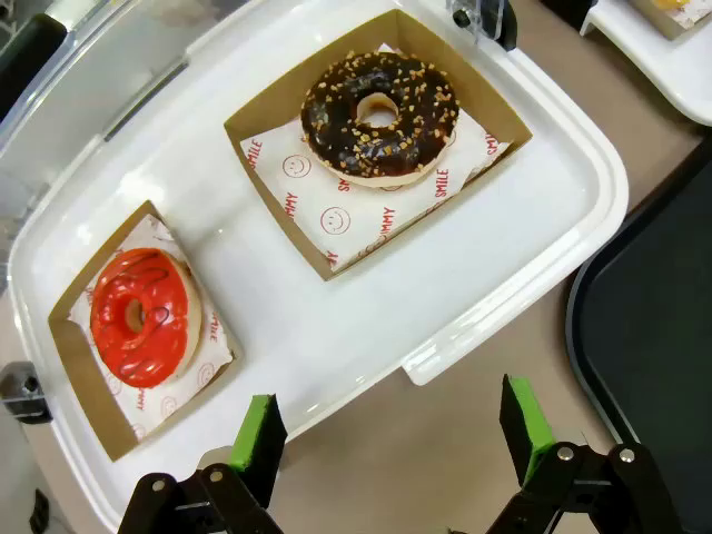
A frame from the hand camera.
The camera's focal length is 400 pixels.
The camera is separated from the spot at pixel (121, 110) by 27.3 cm.
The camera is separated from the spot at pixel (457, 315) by 22.6 cm.
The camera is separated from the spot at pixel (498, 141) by 22.8 cm.
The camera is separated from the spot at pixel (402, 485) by 23.0 cm.
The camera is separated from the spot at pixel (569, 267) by 19.9 cm.
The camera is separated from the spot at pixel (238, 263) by 25.7 cm.
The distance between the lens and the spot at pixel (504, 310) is 20.4 cm.
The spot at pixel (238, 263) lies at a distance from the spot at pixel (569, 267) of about 20.3 cm.
